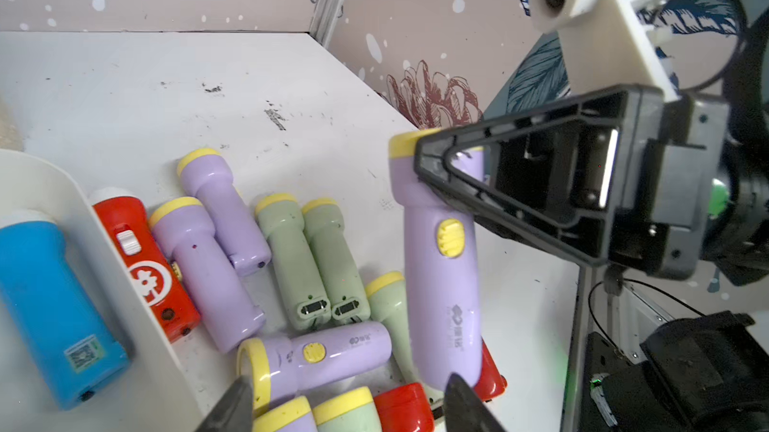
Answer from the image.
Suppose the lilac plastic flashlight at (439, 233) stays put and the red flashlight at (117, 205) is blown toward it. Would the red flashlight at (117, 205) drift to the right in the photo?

yes

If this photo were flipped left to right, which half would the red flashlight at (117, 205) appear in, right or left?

right

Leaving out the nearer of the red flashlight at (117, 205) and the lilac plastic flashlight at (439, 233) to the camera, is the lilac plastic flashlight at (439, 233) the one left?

no

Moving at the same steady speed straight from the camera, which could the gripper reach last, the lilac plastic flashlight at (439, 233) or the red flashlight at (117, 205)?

the red flashlight

